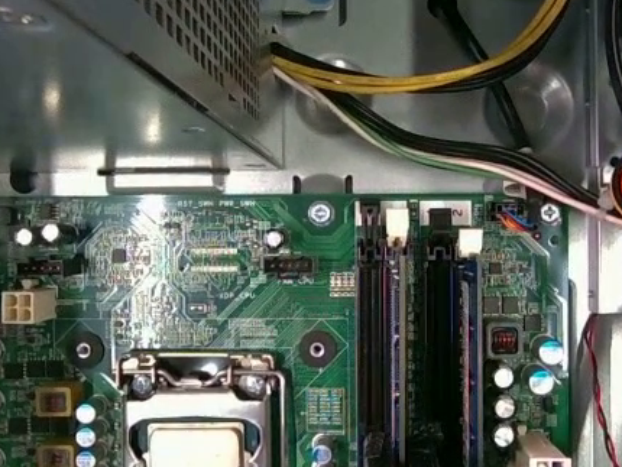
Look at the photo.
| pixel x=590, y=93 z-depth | 181 mm |
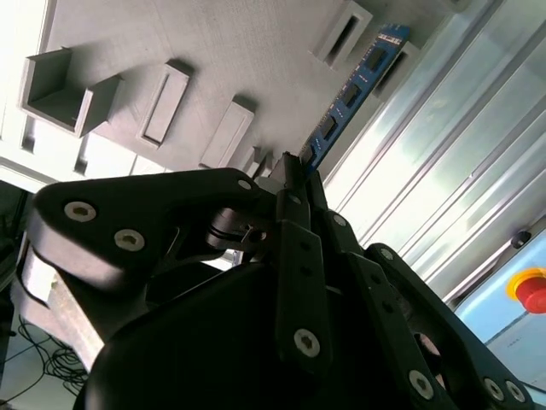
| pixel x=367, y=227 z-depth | 293 mm |
